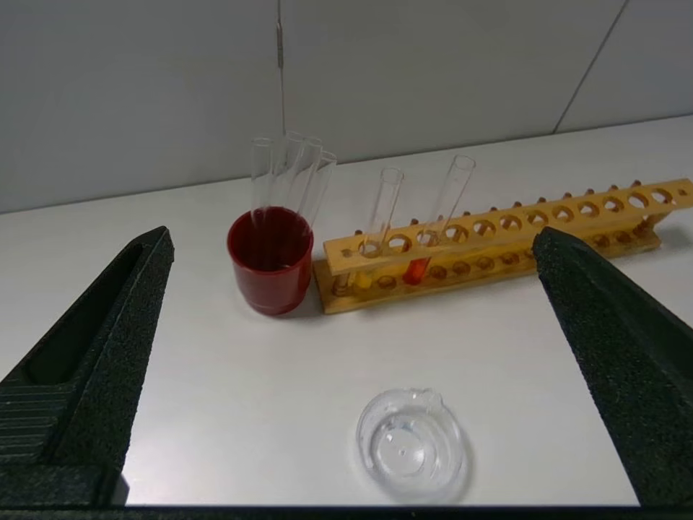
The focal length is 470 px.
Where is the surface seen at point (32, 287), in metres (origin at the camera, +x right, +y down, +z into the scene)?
(-0.364, 0.032, 0.512)

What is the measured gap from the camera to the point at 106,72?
0.454 meters

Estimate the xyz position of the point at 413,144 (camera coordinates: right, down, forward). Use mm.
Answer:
(91, -159, 644)

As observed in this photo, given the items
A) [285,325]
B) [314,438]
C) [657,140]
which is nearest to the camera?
[314,438]

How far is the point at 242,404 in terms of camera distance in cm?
44.7

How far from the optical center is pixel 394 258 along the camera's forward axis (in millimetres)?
446

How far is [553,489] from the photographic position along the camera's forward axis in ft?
1.373

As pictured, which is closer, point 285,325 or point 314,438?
point 314,438

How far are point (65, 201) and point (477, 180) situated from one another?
0.542m

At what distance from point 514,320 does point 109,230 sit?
49.2 cm

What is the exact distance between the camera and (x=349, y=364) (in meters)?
0.477

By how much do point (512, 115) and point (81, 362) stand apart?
0.667 meters

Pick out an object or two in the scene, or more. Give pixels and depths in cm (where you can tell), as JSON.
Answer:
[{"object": "dish", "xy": [413, 451], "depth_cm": 42.8}, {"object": "red tube", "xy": [418, 269], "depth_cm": 49.9}, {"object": "yellow tube", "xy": [364, 275]}]

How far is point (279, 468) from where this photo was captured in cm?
41.4

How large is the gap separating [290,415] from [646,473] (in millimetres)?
391

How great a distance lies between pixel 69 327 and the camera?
0.270 ft

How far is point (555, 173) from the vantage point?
65.6 centimetres

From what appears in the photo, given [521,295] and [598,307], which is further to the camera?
[521,295]
